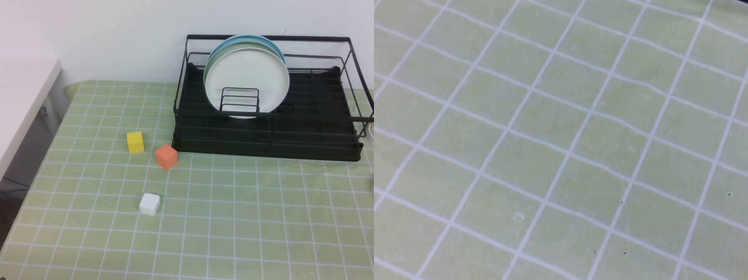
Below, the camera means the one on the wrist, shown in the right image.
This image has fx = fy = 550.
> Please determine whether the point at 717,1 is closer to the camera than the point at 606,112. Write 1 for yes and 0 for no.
0
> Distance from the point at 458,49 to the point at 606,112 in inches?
4.9
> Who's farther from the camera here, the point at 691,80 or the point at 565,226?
point at 691,80
